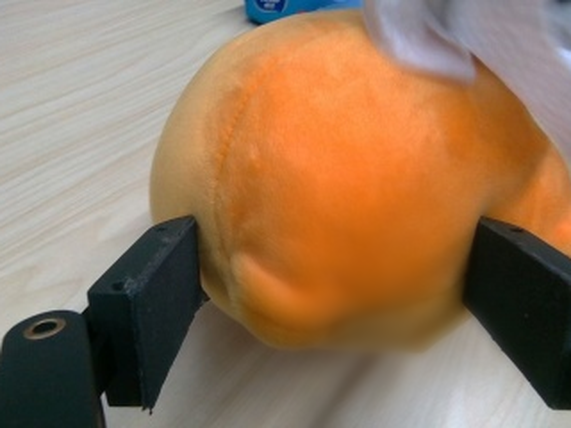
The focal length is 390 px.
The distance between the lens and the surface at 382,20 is 8.4 cm.
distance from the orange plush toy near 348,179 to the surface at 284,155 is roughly 1.4 cm
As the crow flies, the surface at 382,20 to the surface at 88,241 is 16.9 cm.
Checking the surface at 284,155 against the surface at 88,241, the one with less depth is the surface at 284,155.
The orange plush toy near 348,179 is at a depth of 8.0 cm.
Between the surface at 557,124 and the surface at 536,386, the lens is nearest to the surface at 536,386.
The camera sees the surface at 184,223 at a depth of 9.3 cm.
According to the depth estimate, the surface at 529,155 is 9.0 cm from the camera.
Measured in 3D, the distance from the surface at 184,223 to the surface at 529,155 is 8.4 cm.
